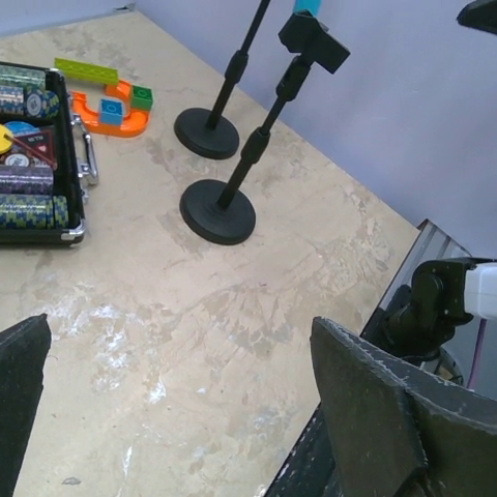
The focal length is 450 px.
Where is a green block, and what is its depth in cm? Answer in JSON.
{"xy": [82, 71], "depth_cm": 67.0}
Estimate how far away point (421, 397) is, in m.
0.081
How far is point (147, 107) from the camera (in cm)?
67.5
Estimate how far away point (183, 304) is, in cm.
51.9
